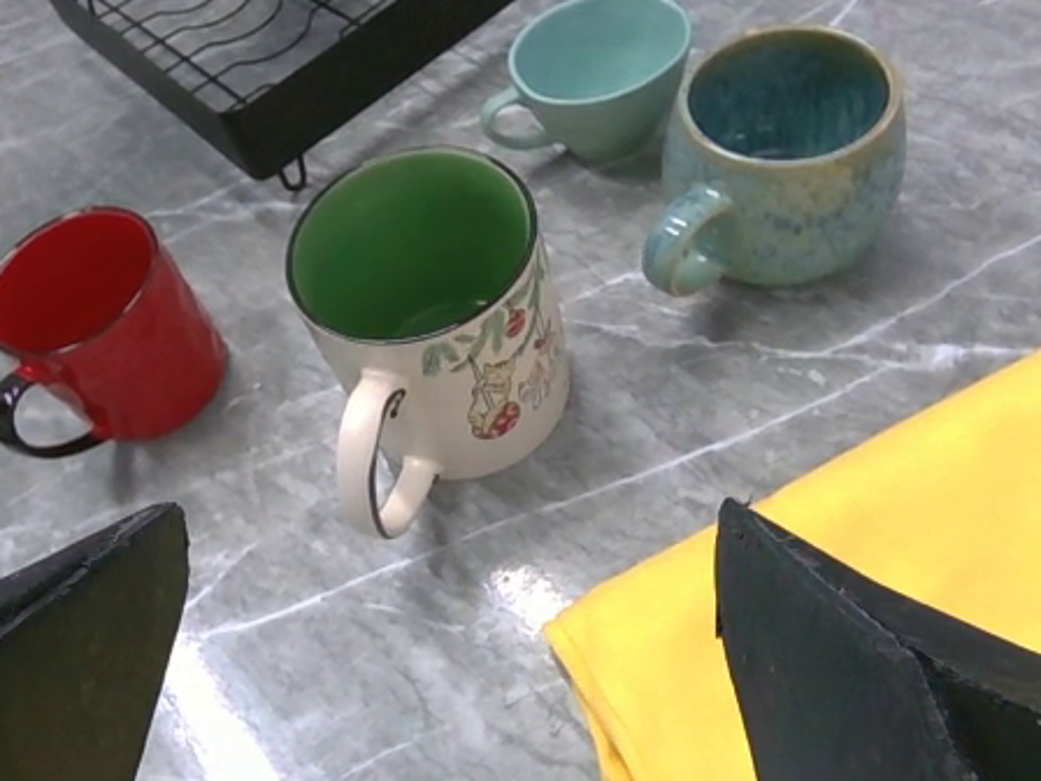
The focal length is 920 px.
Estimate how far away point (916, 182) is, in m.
0.456
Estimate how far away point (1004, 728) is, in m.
0.065
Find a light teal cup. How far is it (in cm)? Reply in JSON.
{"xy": [596, 63], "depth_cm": 50.8}
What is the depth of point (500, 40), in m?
0.581
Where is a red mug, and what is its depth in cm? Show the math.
Position in the image: (84, 261)
Edges: (71, 215), (118, 438)
Size in pixels = sqrt((118 - 71)**2 + (438 - 215)**2) = 228 px
Actual size ~ 11.1 cm
Depth = focal length * actual size / size in pixels = 920 * 11.1 / 228 = 44.8 cm
